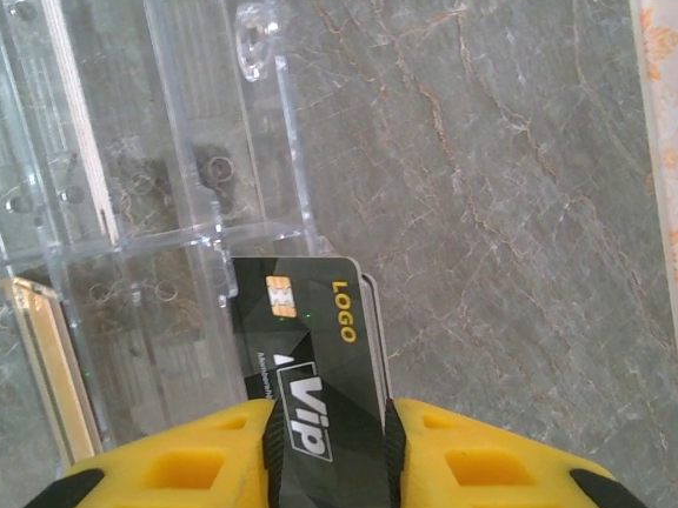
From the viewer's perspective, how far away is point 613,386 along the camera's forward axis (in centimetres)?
29.6

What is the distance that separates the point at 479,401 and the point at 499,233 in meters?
0.10

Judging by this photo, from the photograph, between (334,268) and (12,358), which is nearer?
(334,268)

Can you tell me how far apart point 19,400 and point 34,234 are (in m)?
0.07

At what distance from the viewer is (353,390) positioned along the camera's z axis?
11.3 cm

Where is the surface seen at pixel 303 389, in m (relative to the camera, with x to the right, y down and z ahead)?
(-0.010, 0.036, 0.123)

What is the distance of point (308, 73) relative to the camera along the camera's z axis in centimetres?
20.4

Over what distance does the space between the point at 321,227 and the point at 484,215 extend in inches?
3.54

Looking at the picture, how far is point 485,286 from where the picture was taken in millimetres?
252

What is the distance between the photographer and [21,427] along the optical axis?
0.621 feet

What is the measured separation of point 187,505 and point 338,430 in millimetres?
67

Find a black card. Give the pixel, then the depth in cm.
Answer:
[306, 334], 11.7 cm

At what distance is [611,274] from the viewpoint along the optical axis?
28.0cm

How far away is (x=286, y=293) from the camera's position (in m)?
0.12

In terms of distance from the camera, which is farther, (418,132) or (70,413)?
(418,132)

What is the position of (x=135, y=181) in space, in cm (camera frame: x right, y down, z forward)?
(-8.4, -3.0, 18.8)

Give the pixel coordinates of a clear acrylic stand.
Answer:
(153, 122)

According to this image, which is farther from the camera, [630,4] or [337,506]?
[630,4]

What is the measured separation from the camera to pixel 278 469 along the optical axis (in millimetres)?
92
